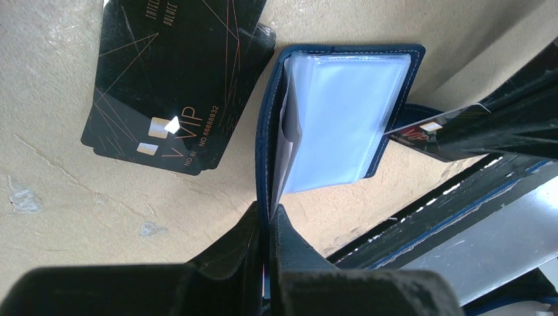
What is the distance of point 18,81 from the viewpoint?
0.376 ft

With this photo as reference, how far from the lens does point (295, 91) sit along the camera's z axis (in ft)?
0.479

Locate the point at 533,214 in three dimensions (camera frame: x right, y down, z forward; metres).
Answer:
(0.353, 0.077, 0.395)

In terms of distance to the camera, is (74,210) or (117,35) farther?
(74,210)

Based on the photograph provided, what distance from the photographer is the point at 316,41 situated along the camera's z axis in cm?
14.2

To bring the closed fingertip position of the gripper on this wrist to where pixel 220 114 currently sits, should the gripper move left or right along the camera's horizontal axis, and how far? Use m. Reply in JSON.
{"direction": "left", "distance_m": 0.023}

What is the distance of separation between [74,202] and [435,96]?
237 mm

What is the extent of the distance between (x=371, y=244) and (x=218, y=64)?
264 mm

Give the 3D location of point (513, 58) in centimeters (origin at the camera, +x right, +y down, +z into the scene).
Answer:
(15.8, -7.0, 19.2)

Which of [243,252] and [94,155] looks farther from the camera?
[94,155]

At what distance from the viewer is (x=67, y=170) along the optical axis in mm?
147

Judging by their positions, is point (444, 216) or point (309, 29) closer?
point (309, 29)

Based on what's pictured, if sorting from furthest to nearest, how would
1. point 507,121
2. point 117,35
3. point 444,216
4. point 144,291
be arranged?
point 444,216
point 507,121
point 117,35
point 144,291

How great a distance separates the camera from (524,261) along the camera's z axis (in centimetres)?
56.0

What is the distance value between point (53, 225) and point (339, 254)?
25.2 cm

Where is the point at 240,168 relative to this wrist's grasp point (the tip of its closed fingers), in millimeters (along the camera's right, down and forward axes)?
(-20, -19, 35)

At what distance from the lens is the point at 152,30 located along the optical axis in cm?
10.7

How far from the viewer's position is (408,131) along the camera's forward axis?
0.177 meters

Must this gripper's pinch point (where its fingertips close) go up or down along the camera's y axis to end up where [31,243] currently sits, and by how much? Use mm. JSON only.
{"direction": "down", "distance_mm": 26}

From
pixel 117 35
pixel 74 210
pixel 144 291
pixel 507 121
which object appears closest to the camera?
pixel 144 291

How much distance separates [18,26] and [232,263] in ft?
0.387

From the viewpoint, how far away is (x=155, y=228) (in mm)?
197

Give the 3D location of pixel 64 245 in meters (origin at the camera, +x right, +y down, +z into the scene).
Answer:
(-0.142, 0.055, 0.181)

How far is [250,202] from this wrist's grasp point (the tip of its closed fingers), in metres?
0.062

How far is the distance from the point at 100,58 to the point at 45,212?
0.357ft

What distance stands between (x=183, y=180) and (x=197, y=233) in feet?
0.189

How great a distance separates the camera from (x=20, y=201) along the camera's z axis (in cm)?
15.1
